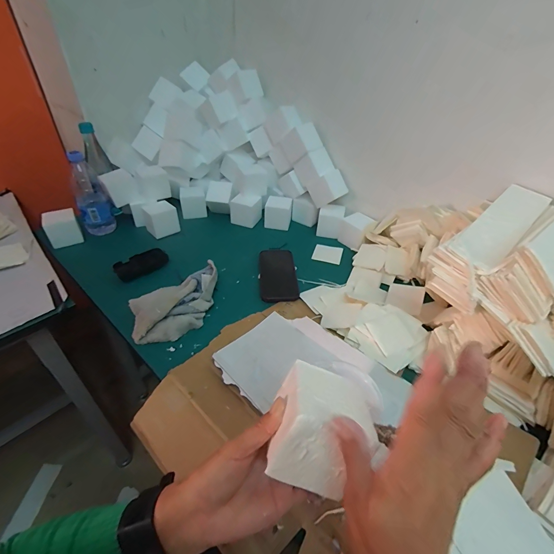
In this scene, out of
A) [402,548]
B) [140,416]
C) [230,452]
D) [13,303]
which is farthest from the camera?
[13,303]

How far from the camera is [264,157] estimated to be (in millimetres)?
903

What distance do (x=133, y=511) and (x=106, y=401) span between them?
42.33 inches

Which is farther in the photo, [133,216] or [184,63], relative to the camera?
[184,63]

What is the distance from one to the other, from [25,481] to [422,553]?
4.526 feet

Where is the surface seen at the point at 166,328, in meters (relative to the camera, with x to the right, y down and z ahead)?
(-0.196, 0.090, 0.546)

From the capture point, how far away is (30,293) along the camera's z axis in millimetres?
648

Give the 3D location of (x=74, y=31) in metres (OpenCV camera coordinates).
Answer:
(-0.444, -0.538, 0.679)

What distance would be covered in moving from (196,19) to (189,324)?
91.2 centimetres

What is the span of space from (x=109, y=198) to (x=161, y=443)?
62.6 centimetres

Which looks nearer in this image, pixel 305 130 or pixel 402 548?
pixel 402 548

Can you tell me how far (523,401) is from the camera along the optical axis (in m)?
0.434

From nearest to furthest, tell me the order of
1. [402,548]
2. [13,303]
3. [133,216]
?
[402,548], [13,303], [133,216]

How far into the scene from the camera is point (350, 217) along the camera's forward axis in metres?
0.801

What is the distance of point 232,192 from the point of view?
0.863 metres

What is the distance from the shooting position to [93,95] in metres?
0.801

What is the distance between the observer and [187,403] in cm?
45.1

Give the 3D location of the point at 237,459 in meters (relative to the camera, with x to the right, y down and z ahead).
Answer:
(-0.033, 0.152, 0.257)

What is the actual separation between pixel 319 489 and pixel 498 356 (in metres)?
0.368

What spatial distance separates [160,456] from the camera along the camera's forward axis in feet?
1.421

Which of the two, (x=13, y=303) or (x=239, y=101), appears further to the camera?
(x=239, y=101)

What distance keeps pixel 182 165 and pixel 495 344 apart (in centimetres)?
83.4

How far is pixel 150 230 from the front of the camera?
833 millimetres
